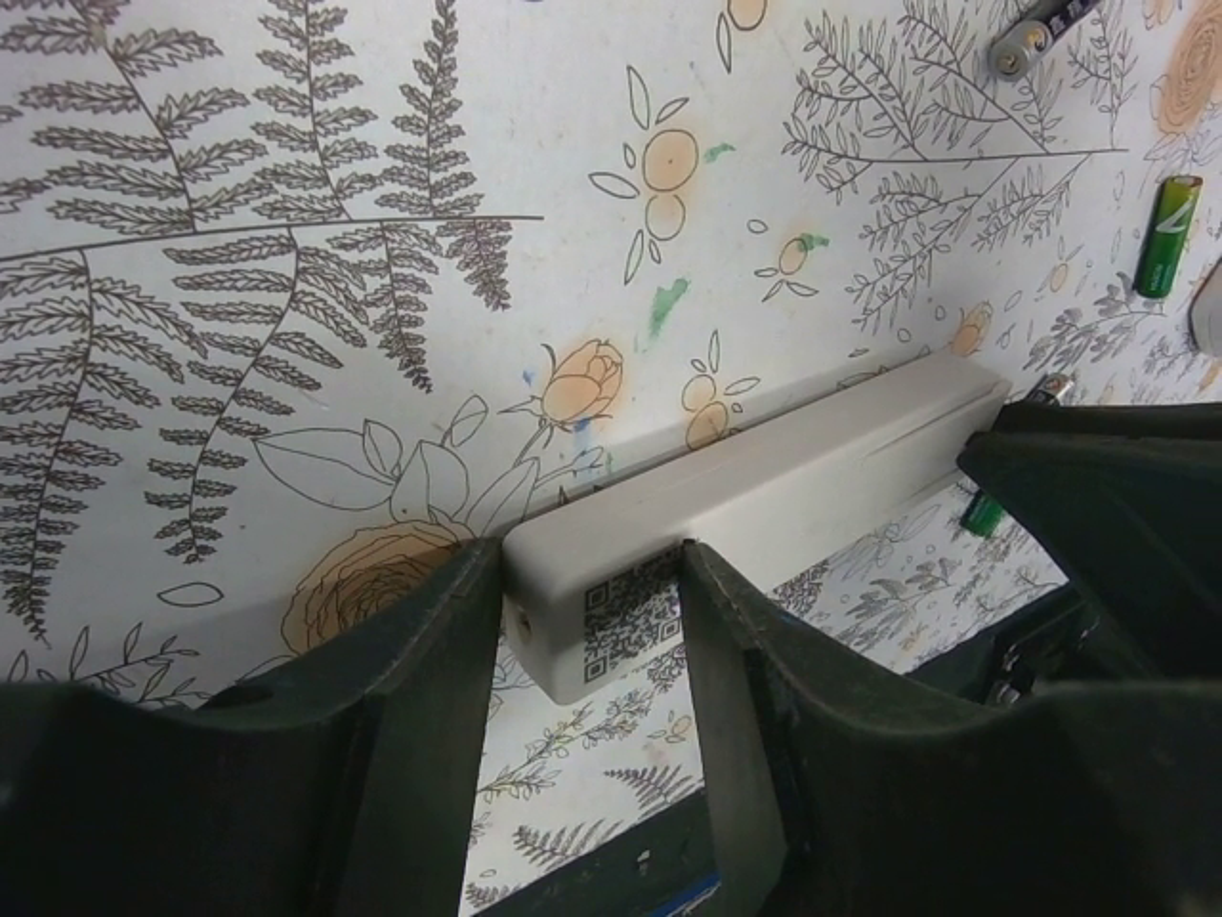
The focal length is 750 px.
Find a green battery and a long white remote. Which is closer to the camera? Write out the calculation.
Green battery: pixel (1167, 237), depth ≈ 26.0 cm
Long white remote: pixel (802, 470), depth ≈ 16.4 cm
Depths: 16.4 < 26.0
Closer to the camera: long white remote
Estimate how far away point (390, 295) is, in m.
0.12
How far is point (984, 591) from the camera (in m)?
0.33
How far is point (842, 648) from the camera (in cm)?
9.1
